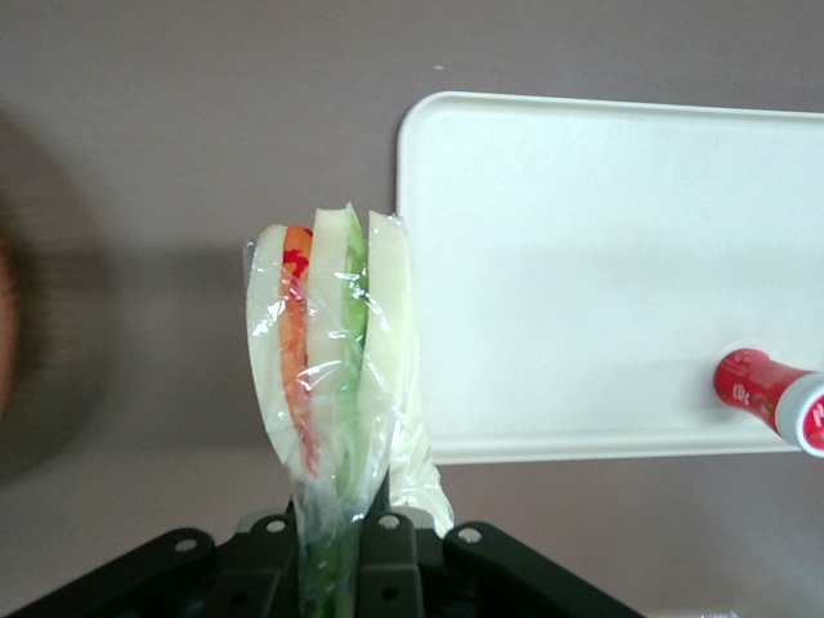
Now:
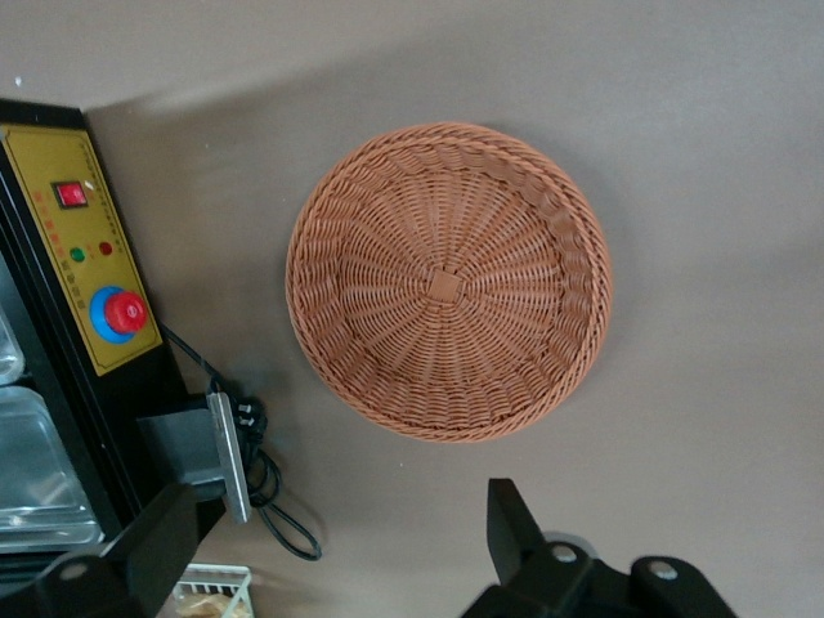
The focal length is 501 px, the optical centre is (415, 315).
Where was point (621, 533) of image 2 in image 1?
out of view
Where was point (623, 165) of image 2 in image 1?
[100, 173]
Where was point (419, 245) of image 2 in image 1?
out of view
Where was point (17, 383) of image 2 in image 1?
out of view
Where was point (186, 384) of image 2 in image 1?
out of view
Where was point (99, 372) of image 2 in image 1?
out of view
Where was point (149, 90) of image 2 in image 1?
out of view
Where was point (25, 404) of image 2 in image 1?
out of view
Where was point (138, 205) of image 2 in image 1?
out of view
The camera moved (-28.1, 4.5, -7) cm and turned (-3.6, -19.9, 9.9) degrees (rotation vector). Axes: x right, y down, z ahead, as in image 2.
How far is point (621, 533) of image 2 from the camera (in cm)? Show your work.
Same point in image 1: out of view, so can't triangulate
Depth ≈ 54.6 cm
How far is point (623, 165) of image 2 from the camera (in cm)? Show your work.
Same point in image 1: (100, 173)
Lens distortion: small
With the camera's turn undone = (100, 173) rotated by (3.6, 19.9, -9.9) degrees = (284, 197)
Disparity in x = 284 - 623 = -339 px
Pixels from centre = 284 - 415 = -131 px
Depth = (focal length * move right - pixels from centre * move ahead) / disparity = (501 * (-28.1) - (-131) * (-7)) / (-339) = (-14078.1 - 917) / (-339) = -14995.1 / (-339) = 44.2 cm
